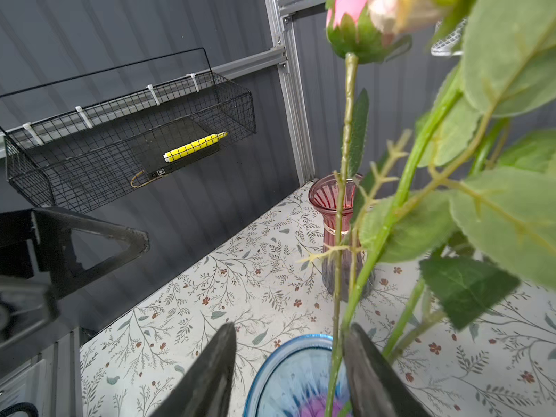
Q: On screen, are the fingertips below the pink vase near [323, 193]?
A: Yes
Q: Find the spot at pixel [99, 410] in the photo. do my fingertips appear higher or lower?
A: Higher
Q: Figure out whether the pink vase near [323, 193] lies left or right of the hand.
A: Right
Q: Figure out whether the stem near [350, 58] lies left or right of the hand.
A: Right
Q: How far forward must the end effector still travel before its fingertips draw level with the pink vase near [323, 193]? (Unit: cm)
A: Approx. 29.2 cm
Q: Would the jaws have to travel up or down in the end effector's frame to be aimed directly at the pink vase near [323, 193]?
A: Down
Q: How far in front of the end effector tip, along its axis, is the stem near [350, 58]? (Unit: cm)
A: Approx. 9.3 cm
